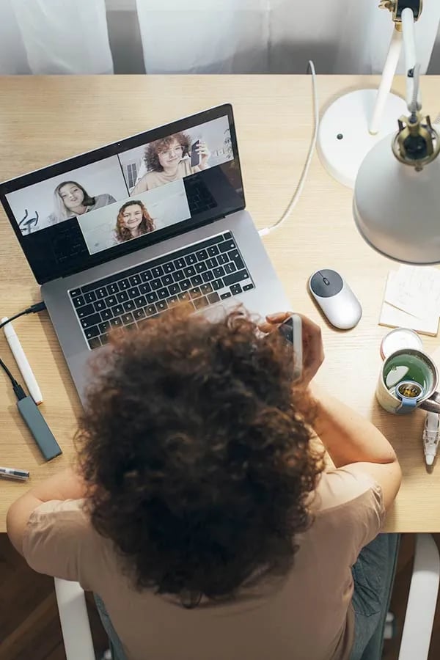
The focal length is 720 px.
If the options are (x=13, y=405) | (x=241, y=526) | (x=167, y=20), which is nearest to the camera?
(x=241, y=526)

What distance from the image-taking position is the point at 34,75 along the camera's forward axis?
1.30 metres

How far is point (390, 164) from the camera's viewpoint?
79cm

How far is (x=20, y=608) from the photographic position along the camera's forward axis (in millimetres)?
1595

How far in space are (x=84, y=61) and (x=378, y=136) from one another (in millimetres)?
576

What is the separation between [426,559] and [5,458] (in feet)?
2.02

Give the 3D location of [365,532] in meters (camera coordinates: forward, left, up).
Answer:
(0.89, -0.18, -0.25)

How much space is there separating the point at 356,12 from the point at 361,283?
514mm

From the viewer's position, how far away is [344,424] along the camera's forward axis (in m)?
1.01

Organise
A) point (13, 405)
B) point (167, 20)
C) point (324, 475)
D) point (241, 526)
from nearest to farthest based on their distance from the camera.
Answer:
point (241, 526) < point (324, 475) < point (13, 405) < point (167, 20)

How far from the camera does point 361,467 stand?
0.98 m

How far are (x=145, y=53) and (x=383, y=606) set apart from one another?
1056mm

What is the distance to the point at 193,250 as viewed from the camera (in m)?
1.13

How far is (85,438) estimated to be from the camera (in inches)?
32.6

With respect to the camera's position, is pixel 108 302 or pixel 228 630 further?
pixel 108 302

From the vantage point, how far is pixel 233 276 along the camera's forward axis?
1.12 metres

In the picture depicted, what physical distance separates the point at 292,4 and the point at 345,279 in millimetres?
528

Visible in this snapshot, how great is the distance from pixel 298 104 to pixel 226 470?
76 cm

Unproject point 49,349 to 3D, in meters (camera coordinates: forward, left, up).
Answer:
(1.11, 0.26, -0.03)

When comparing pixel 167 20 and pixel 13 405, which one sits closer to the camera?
pixel 13 405

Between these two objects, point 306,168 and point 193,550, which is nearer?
point 193,550

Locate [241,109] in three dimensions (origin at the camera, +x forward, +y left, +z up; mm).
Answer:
(1241, -37, 381)

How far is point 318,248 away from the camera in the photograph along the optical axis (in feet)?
3.79
